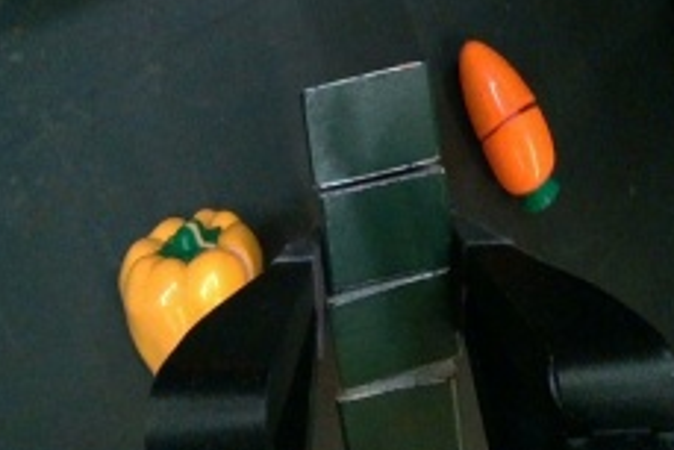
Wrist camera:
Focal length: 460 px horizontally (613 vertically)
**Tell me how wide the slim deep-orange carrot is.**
36 millimetres

